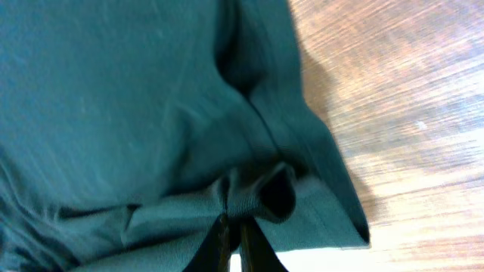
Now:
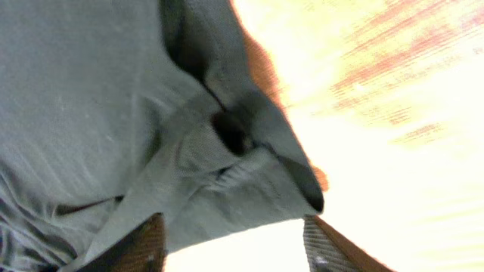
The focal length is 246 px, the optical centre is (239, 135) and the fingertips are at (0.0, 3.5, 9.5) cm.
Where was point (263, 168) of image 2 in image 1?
[310, 195]
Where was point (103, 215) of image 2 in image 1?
[112, 223]
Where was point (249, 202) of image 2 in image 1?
[286, 225]
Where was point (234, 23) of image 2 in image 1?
[294, 41]
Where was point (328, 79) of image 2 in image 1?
[389, 113]
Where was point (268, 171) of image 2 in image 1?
[315, 199]
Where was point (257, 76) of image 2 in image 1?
[309, 101]
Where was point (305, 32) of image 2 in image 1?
[372, 62]
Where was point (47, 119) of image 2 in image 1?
[63, 120]
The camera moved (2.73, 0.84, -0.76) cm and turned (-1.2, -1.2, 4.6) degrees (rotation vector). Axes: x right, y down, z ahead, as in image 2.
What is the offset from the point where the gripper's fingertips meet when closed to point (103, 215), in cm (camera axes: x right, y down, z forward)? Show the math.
Match in image 1: (112, 223)
Lens distortion: small
With the camera's turn undone = (112, 223) rotated by (1.2, 1.2, -4.6) degrees = (126, 226)
Shift in x = 126 - 103 = 23 px
Pixels from centre = 126 - 239 = -113 px
Depth = (focal length × move right - pixels from centre × move ahead) / shift = (246 × 2.73 - (-113) × (-0.76)) / 23 = (671.58 - 85.88) / 23 = 585.7 / 23 = 25.5 cm
Right of the camera ≈ -14.3 cm
Down from the camera ≈ 8.5 cm
Offset = (right, down, depth) - fingertips = (-14.3, 8.5, 25.5) - (0.0, 3.5, 9.5) = (-14.3, 5.0, 16.0) cm
Is that point where the fingertips would close? no
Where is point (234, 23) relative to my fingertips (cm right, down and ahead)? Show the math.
Match in image 1: (294, 41)
Lens distortion: small
With the camera's turn undone = (294, 41) rotated by (1.2, 1.2, -4.6) degrees = (292, 30)
Shift in x = 292 - 234 = 58 px
Pixels from centre = 292 - 239 = 53 px
Depth = (focal length × move right - pixels from centre × move ahead) / shift = (246 × 2.73 - 53 × (-0.76)) / 58 = (671.58 - (-40.28)) / 58 = 711.86 / 58 = 12.3 cm
Right of the camera = (x - centre x) × depth / focal length = (234 - 239) × 12.3 / 246 = -0.2 cm
Down from the camera = (y - centre y) × depth / focal length = (23 - 135) × 12.3 / 246 = -5.6 cm
Offset = (right, down, depth) - fingertips = (-0.2, -5.6, 12.3) - (0.0, 3.5, 9.5) = (-0.2, -9.1, 2.8) cm
Is that point where the fingertips would close? no
